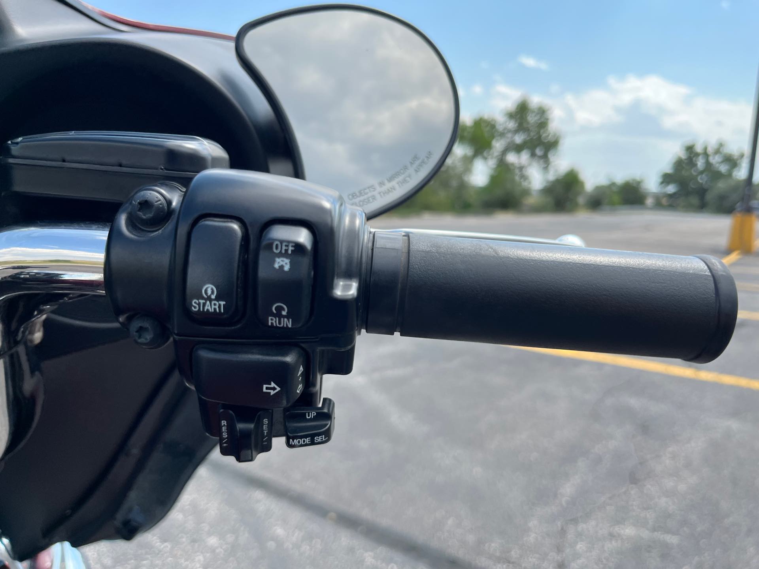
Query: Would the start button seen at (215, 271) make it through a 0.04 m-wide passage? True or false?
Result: true
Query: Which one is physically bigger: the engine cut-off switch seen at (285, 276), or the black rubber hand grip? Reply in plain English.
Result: I think the black rubber hand grip.
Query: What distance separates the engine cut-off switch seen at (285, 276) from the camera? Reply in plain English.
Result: It's roughly 0.234 m from the lens.
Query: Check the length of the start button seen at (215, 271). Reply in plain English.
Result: 0.033 m end to end.
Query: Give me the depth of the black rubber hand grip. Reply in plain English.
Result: I'd estimate 0.259 m.
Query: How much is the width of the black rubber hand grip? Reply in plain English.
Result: Around 0.035 m across.
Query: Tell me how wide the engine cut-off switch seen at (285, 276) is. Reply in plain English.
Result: 0.017 m, roughly.
